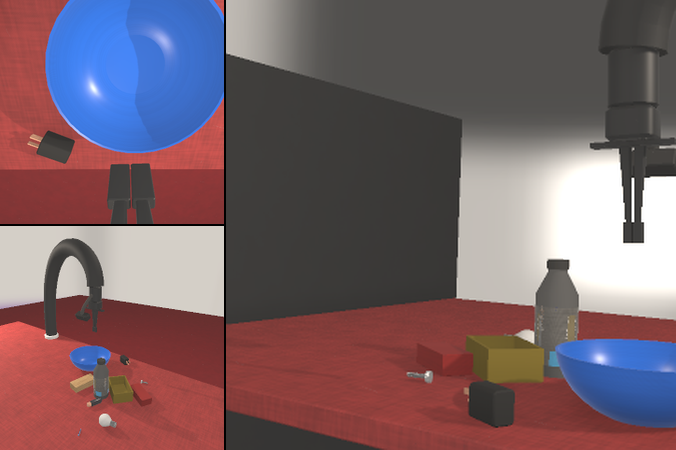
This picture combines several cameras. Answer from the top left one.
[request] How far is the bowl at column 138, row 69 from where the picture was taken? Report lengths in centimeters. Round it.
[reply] It's roughly 26 cm from the lens.
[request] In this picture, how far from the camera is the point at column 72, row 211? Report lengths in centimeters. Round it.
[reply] Roughly 143 cm.
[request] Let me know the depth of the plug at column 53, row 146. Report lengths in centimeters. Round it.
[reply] Maybe 29 cm.
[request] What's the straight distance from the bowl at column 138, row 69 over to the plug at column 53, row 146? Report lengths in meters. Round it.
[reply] Roughly 0.16 m.
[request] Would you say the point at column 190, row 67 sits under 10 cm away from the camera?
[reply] no
